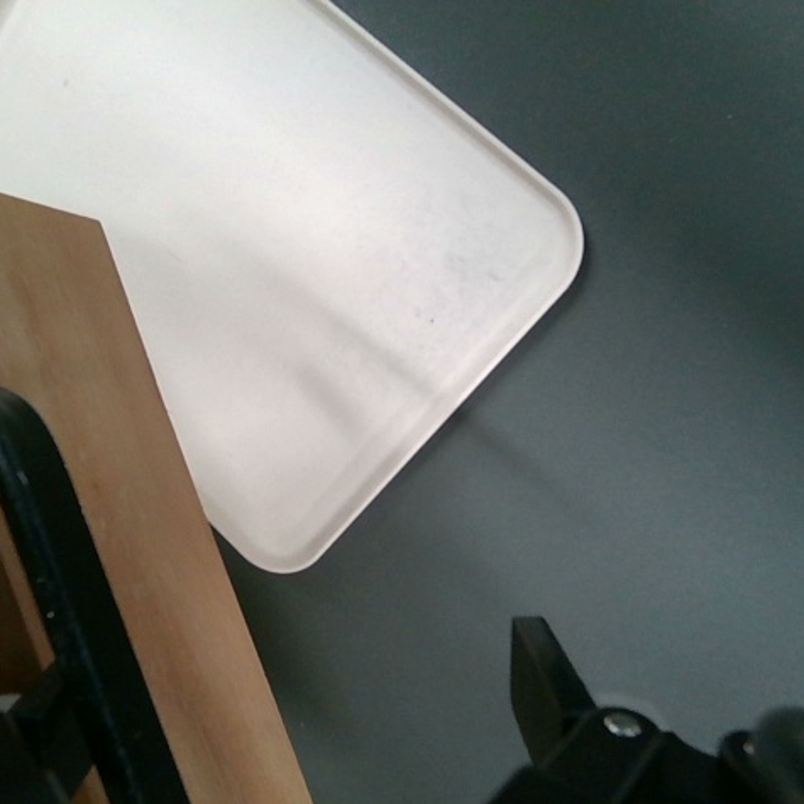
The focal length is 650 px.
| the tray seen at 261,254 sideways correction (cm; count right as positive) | -4.4 |
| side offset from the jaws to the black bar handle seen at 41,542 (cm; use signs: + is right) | -4.2 |
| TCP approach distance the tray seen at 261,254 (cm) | 23.4 |
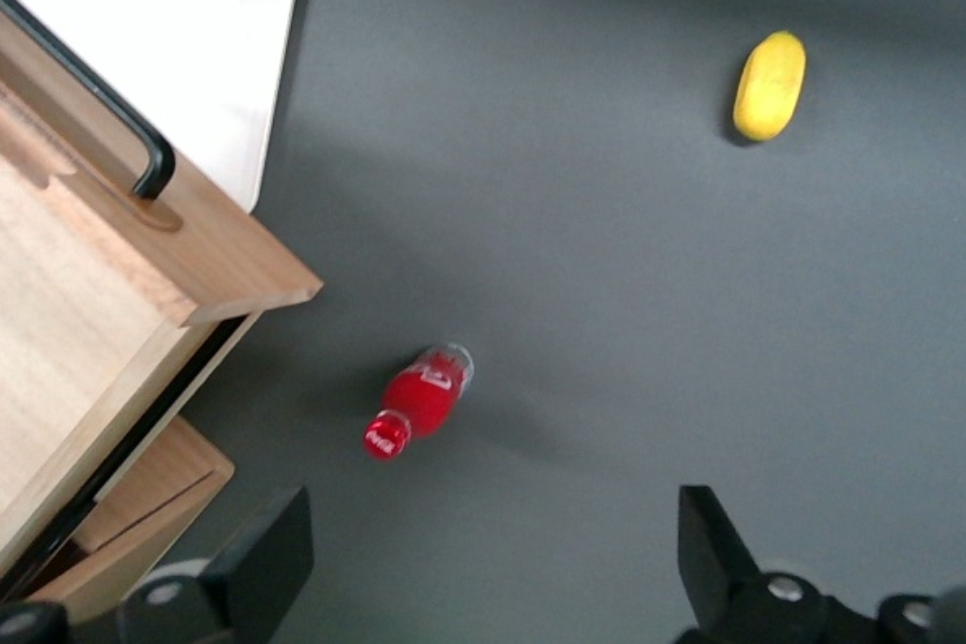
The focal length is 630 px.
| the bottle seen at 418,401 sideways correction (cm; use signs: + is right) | -7.3 |
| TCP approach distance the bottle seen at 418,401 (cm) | 30.5 |
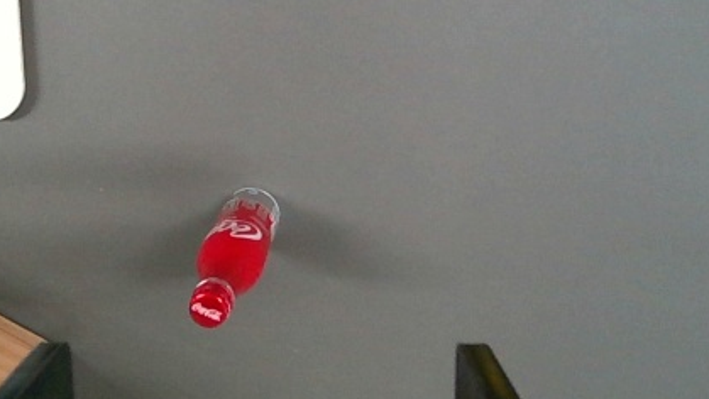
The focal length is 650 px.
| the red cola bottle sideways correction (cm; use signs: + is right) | -4.1 |
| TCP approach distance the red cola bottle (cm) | 32.3 |
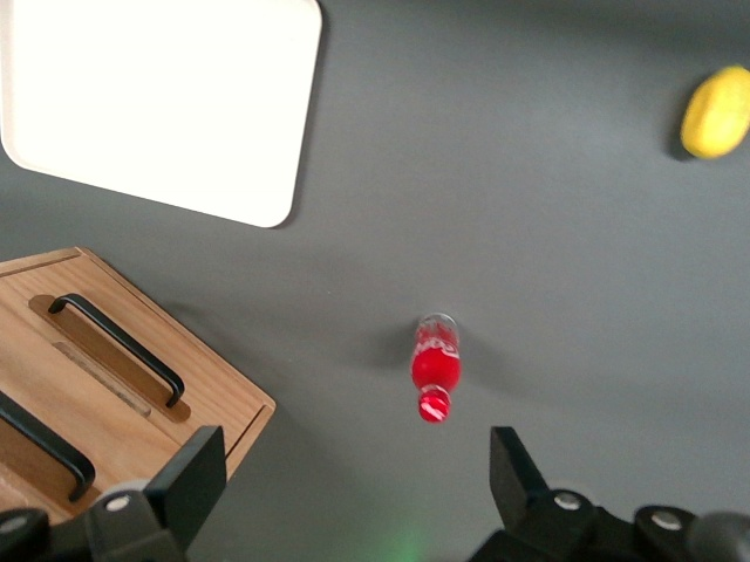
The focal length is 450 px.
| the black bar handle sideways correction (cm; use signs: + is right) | -24.6 |
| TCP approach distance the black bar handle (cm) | 17.8 |
